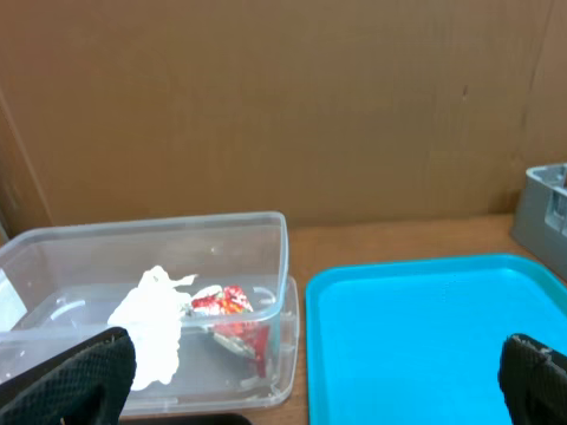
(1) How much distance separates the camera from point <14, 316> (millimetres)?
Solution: 446 millimetres.
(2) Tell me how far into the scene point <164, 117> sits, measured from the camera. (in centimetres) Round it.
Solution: 58 centimetres.
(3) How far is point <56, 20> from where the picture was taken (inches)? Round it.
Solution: 21 inches.
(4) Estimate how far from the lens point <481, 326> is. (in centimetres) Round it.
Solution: 40 centimetres.
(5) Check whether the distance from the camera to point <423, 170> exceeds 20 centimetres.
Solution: Yes.
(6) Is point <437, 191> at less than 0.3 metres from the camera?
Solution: No.
